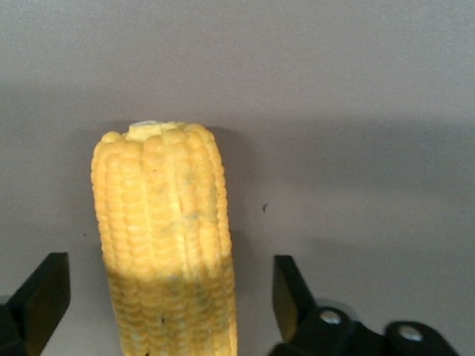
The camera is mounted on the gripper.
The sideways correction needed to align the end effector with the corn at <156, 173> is 0.4 cm left.
